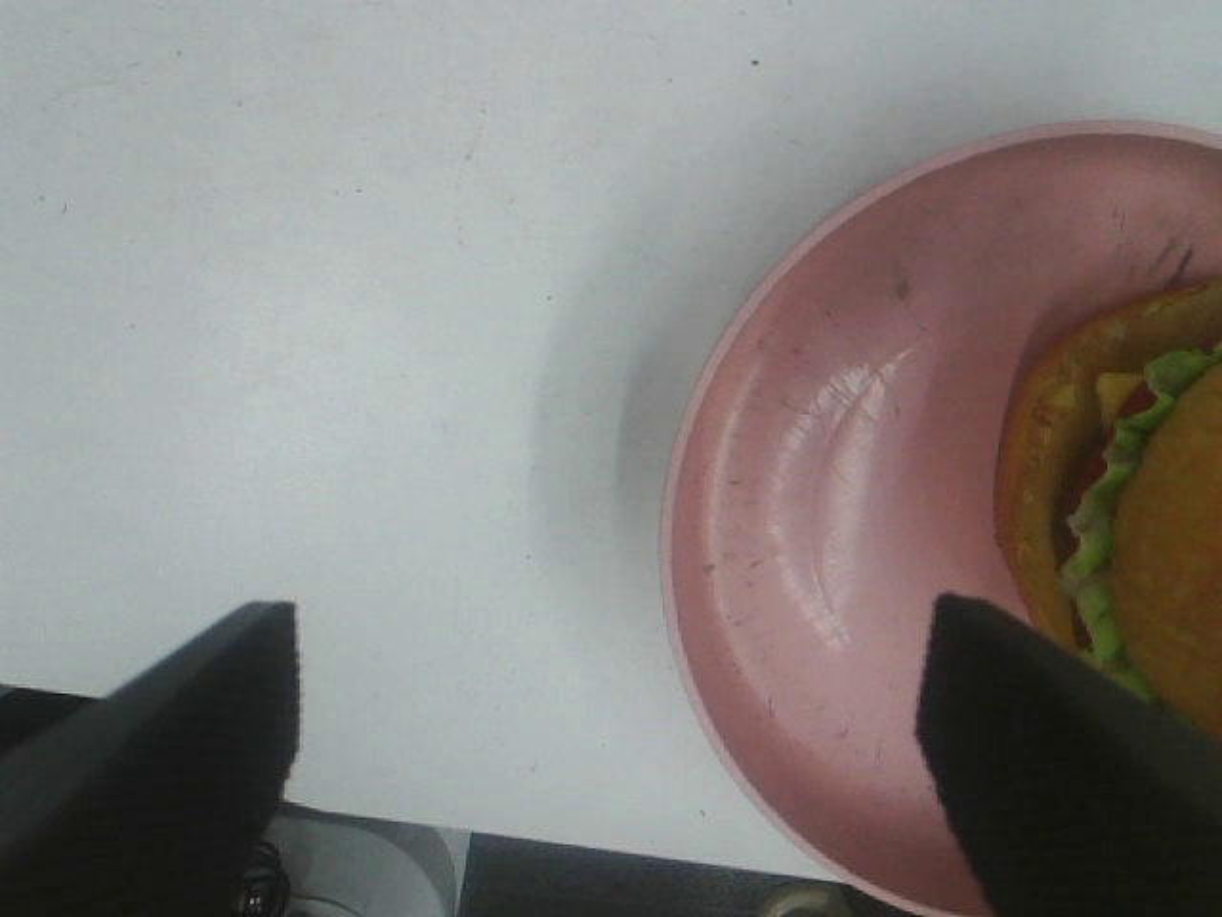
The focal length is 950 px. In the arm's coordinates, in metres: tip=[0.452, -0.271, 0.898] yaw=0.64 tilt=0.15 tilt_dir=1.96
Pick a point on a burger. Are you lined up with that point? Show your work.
Burger: at (1110, 463)
Where the gripper would land: (579, 422)
Error right in the image ≈ 0.111 m
Error up in the image ≈ 0.005 m (measured parallel to the ground, though from here the point appears below the landing spot)
Image right, in the arm's axes = (cos(yaw), sin(yaw)) = (cos(0.64), sin(0.64)) = (0.802, 0.597)
Image up, in the arm's axes = (-sin(yaw), cos(yaw)) = (-0.597, 0.802)
Move = error right × image right + error up × image up = 0.111 × (0.802, 0.597) + 0.005 × (-0.597, 0.802) = (0.086, 0.070) m
Target = tip + move = (0.452, -0.271) + (0.086, 0.070) = (0.538, -0.201) m
Length of the move = √(0.086² + 0.070²) = 0.111 m
Lined up (within 0.02 m)? 0.111 ≥ 0.02, so no
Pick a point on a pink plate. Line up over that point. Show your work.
Pink plate: at (829, 497)
Where the gripper would land: (579, 422)
Error right in the image ≈ 0.070 m
Error up in the image ≈ -0.022 m
Image right, in the arm's axes = (cos(yaw), sin(yaw)) = (cos(0.64), sin(0.64)) = (0.802, 0.597)
Image up, in the arm's axes = (-sin(yaw), cos(yaw)) = (-0.597, 0.802)
Move = error right × image right + error up × image up = 0.070 × (0.802, 0.597) + (-0.022) × (-0.597, 0.802) = (0.069, 0.024) m
Target = tip + move = (0.452, -0.271) + (0.069, 0.024) = (0.521, -0.247) m
Length of the move = √(0.069² + 0.024²) = 0.073 m
Lined up before the move (within 0.02 m)? 0.073 ≥ 0.02, so no
